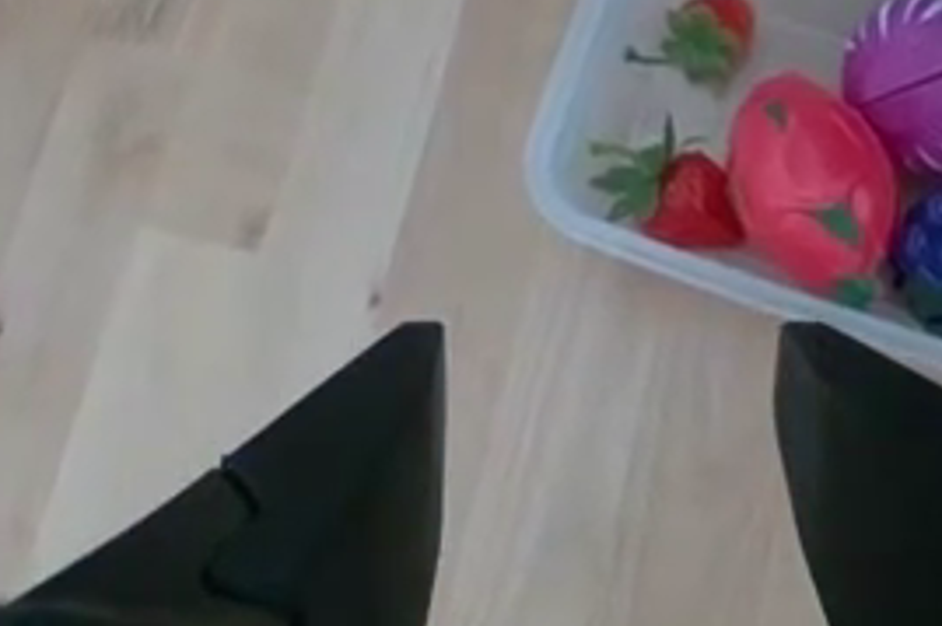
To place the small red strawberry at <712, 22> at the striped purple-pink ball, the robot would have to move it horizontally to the right in the image.
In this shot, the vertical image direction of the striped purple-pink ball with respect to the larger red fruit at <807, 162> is up.
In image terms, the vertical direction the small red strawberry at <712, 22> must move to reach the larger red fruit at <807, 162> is down.
